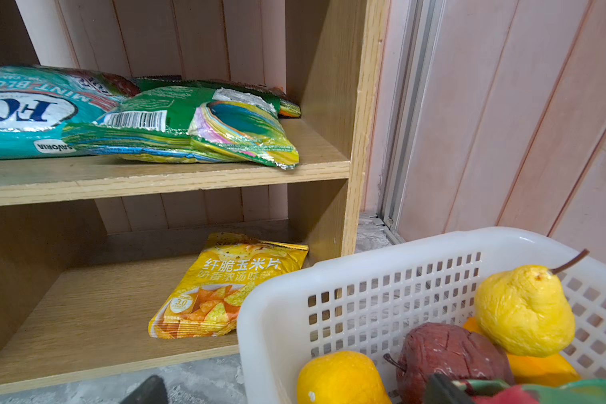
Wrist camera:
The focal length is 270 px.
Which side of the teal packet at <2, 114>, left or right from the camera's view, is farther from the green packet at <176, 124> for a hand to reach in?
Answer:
left
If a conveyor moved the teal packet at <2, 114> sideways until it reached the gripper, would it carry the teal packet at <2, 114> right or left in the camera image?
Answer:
right
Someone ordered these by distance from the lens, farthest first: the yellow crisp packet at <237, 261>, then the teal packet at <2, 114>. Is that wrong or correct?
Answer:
correct
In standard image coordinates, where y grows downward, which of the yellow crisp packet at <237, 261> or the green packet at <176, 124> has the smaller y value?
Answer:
the green packet
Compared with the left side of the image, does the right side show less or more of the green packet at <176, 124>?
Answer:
less
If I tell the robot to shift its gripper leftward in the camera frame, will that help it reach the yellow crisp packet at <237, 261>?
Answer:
yes
